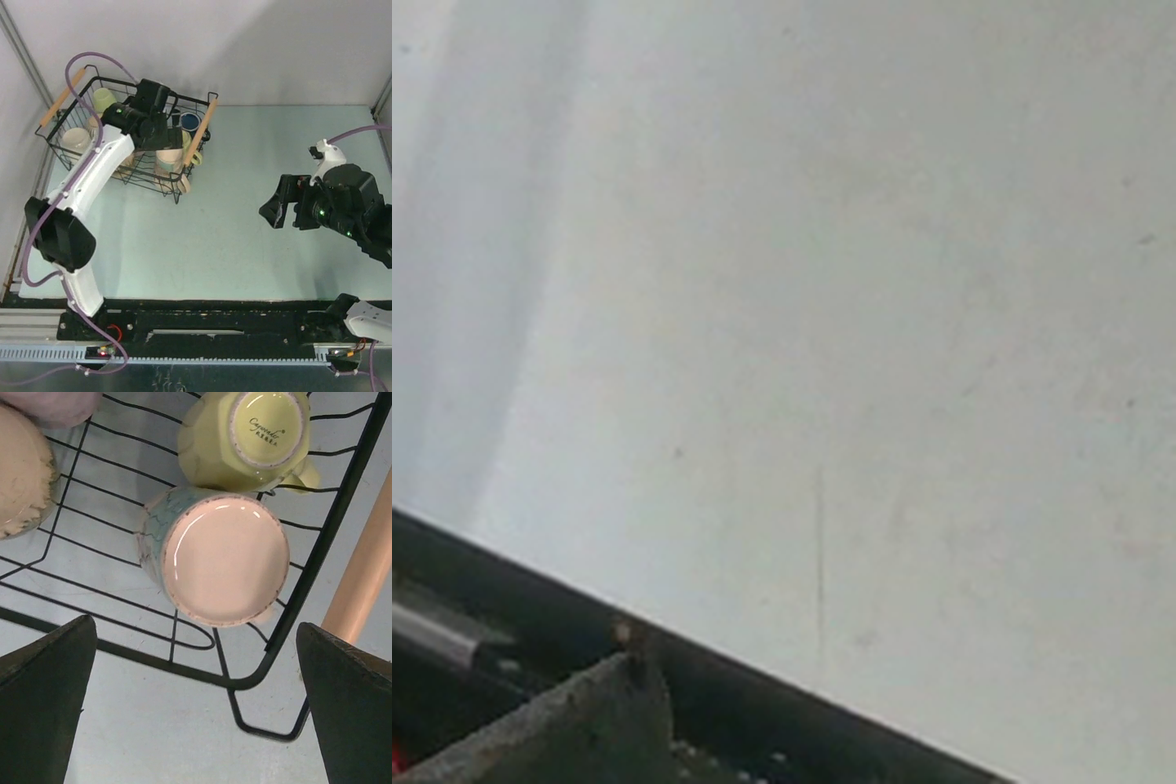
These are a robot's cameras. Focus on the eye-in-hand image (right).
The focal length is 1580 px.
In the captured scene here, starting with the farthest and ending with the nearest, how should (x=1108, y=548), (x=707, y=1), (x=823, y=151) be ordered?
(x=707, y=1)
(x=823, y=151)
(x=1108, y=548)

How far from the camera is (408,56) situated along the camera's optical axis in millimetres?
672

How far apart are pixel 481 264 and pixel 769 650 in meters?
0.20

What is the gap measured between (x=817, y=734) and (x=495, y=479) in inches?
6.57

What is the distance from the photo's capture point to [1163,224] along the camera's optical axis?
18.45 inches

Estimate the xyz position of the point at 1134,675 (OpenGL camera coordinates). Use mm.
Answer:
(104, -85, -458)

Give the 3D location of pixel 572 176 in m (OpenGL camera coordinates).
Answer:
(-0.073, 0.077, -0.613)

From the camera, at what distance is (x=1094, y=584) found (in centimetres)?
46.9

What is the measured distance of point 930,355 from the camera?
513mm

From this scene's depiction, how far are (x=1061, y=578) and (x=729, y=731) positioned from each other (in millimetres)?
141

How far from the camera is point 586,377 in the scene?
59.8 centimetres

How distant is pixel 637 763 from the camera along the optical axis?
0.468ft

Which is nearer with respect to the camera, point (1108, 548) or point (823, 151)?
point (1108, 548)

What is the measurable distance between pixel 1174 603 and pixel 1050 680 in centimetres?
4.8

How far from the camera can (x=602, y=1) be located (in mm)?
614

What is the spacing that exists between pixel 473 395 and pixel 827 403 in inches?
6.29

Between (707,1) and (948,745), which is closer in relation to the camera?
(948,745)

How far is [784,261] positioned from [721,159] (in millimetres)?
47

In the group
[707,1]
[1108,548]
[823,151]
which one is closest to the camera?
[1108,548]

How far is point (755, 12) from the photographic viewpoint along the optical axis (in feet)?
1.87

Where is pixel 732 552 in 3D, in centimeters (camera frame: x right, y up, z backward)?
(-1.5, -5.5, -55.1)

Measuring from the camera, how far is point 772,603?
0.54 m
